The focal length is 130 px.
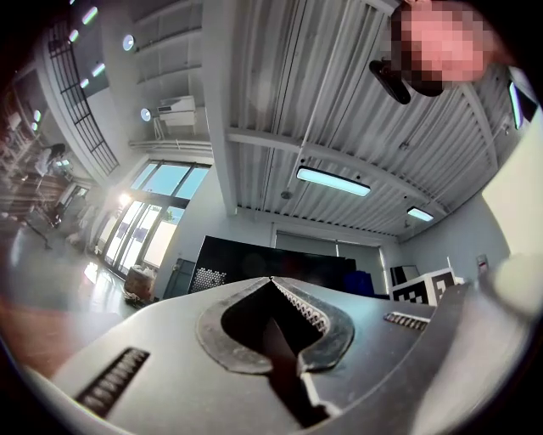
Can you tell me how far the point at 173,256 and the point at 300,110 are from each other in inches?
139.22

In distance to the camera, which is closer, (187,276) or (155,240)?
(187,276)

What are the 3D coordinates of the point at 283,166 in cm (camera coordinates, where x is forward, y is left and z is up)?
(206.5, -22.3, 81.0)

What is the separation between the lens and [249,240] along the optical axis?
2923mm

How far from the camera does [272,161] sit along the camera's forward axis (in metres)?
2.01

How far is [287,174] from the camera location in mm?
2204

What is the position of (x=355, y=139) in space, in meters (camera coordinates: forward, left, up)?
(1.449, -1.194, 1.057)

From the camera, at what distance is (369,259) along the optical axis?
10.904ft

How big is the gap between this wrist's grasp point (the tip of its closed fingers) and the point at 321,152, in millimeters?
1806

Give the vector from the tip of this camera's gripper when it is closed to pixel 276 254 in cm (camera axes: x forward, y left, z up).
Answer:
(17.1, -0.5, -3.5)

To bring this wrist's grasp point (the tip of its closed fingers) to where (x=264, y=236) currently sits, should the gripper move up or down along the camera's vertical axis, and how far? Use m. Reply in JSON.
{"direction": "down", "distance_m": 0.457}

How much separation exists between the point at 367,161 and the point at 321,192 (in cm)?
101.2

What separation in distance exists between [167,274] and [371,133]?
4.39 m

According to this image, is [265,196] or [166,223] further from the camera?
[166,223]

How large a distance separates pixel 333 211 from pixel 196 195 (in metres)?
3.67

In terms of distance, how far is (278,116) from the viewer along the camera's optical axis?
139.0 centimetres

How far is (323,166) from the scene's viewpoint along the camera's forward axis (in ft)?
6.33

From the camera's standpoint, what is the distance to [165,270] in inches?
86.96

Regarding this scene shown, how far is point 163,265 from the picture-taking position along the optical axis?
2.25 m

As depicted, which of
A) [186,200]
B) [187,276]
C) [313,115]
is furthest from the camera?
[186,200]

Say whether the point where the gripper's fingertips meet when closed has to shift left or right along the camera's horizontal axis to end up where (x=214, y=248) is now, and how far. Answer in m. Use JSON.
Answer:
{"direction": "left", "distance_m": 0.133}

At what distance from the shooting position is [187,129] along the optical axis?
12.980ft

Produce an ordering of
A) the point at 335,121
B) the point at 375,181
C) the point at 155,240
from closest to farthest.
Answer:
the point at 335,121 → the point at 375,181 → the point at 155,240

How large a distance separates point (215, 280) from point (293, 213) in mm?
3052

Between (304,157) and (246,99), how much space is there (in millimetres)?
1139

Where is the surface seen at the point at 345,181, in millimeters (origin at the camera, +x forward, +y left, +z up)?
(1655, -1077, 486)
